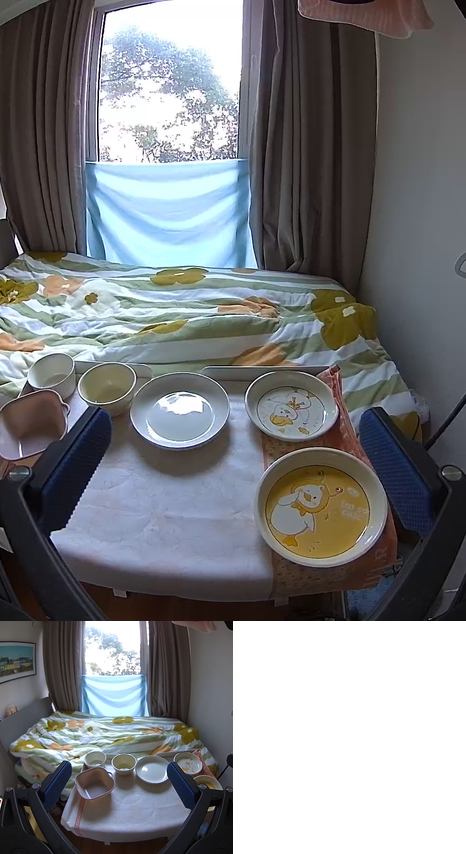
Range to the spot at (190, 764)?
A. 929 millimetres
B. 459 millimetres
B. 459 millimetres
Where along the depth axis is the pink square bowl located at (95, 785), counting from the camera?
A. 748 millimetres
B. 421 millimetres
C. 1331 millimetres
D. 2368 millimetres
B. 421 millimetres
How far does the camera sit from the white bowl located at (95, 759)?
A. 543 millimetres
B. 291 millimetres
A. 543 millimetres
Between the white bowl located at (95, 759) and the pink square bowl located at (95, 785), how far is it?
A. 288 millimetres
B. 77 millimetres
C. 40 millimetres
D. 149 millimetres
D. 149 millimetres
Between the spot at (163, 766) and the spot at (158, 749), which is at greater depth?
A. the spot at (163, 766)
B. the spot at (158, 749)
B. the spot at (158, 749)
